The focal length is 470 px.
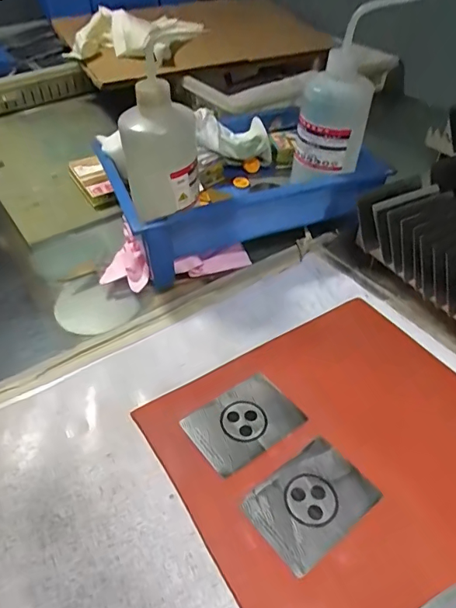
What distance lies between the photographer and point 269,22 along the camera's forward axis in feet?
3.628

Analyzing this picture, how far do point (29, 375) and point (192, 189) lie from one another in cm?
23.8

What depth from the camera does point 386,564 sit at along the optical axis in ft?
1.022

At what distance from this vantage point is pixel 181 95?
2.844 feet

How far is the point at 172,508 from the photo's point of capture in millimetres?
339

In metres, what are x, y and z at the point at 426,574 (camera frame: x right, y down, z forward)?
(0.128, 0.176, 0.310)

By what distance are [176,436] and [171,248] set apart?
0.663 ft

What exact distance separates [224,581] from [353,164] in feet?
1.407

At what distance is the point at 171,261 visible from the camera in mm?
506

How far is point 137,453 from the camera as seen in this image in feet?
1.206

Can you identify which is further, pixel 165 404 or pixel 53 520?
pixel 165 404

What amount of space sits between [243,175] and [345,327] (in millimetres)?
273

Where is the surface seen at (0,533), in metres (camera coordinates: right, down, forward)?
(-0.160, 0.162, 0.325)

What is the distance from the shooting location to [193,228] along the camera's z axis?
0.482 metres

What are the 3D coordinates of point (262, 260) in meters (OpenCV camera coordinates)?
(0.040, -0.051, 0.554)

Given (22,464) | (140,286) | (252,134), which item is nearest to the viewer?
(22,464)

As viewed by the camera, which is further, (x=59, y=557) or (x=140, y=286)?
(x=140, y=286)

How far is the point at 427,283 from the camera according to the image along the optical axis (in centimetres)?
44.6

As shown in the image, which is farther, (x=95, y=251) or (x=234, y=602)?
(x=95, y=251)

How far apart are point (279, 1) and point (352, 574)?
1173 mm

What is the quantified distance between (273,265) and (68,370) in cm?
25.3

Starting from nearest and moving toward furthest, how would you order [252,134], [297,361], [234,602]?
1. [234,602]
2. [297,361]
3. [252,134]

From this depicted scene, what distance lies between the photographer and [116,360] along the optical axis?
0.440 metres
